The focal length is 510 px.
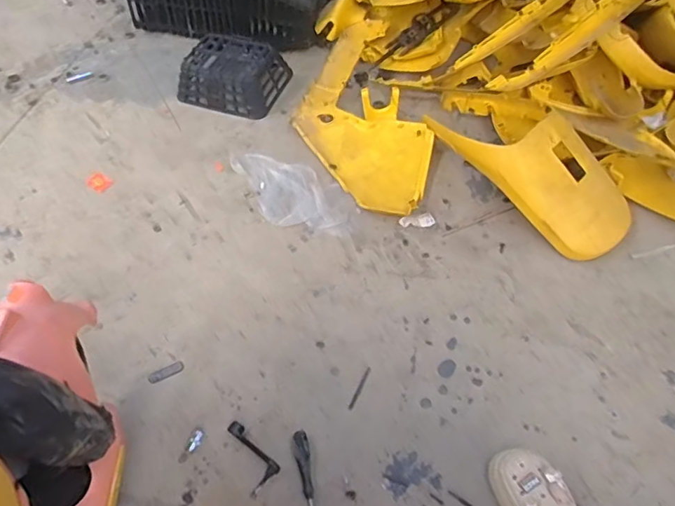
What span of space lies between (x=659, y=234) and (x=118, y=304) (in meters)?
1.299

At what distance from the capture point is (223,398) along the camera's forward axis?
1049 millimetres

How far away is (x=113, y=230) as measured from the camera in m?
1.306

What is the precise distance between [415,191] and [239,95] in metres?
0.644

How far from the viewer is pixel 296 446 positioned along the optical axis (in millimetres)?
975

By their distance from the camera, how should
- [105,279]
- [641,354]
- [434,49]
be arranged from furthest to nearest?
[434,49]
[105,279]
[641,354]

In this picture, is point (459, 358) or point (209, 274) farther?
point (209, 274)

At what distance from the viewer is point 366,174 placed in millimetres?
1398

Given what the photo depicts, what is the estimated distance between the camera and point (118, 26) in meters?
1.870

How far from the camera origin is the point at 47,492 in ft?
2.276

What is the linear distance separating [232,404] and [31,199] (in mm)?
817

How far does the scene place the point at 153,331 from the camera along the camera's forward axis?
1.143 metres

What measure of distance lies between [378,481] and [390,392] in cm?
16.6

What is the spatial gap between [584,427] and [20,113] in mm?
1758

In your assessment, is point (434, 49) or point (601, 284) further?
point (434, 49)

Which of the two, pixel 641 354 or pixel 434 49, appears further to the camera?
pixel 434 49

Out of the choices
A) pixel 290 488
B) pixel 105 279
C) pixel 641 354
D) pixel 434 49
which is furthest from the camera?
pixel 434 49

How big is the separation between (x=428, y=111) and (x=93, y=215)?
987mm

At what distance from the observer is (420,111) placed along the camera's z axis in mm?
1535

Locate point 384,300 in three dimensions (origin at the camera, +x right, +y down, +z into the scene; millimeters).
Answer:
(109, 105, 1164)

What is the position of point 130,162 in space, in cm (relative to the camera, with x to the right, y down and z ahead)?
(-58.5, -26.0, 145.4)

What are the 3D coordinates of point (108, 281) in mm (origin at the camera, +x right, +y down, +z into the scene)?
(-530, 63, 1219)

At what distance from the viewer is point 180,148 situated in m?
1.476
